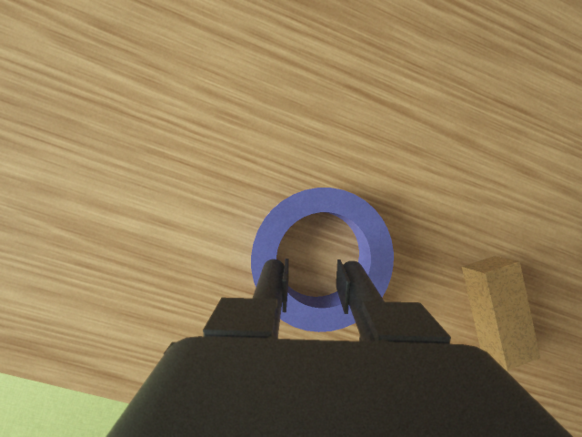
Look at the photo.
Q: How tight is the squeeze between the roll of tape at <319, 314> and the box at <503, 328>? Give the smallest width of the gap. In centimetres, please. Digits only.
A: 8.2
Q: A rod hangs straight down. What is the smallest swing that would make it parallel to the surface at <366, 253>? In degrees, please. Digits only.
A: 1
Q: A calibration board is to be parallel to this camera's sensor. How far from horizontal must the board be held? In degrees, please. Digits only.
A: 6
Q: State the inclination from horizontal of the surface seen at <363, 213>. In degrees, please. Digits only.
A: 0
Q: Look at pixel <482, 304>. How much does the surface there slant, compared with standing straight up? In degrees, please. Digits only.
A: 0
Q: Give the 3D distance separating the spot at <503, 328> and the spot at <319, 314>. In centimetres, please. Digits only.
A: 16.2
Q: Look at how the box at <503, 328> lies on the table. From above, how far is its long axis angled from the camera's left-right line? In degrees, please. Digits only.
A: 75
